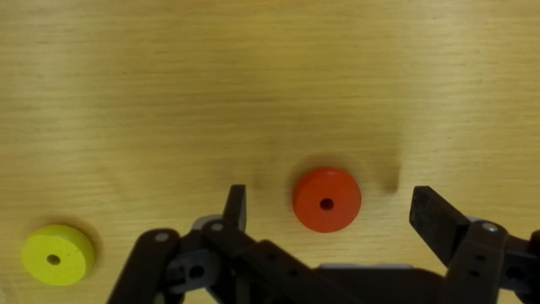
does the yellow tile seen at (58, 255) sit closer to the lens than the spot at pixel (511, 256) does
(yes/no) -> No.
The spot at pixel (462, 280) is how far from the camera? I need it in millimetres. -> 81 mm.
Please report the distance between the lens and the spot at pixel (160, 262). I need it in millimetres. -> 94 mm.
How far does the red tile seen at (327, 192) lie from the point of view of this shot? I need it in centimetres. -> 16.5 cm.
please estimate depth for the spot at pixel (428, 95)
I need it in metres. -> 0.157 m.
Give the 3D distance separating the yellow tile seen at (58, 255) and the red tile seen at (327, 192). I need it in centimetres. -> 15.5 cm.
